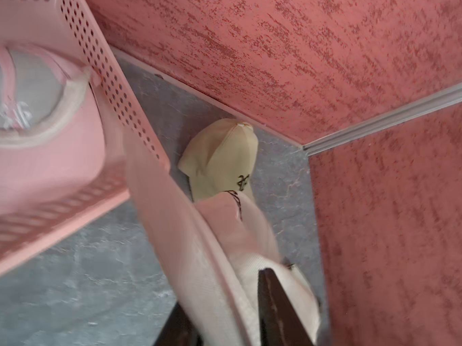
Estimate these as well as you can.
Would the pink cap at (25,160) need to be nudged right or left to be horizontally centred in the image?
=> right
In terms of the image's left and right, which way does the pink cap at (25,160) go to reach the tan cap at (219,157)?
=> right
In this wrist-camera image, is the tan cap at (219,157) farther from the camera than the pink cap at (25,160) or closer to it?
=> farther
